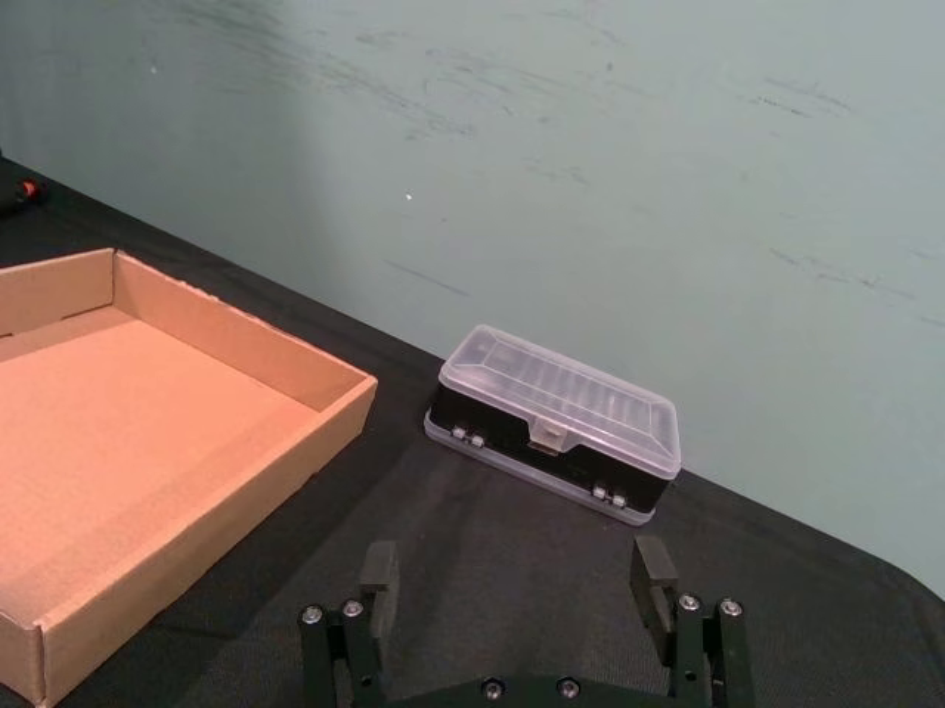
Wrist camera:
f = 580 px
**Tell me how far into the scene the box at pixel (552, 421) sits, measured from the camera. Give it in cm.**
34.5 centimetres.

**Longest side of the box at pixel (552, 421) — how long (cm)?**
15.1 centimetres.

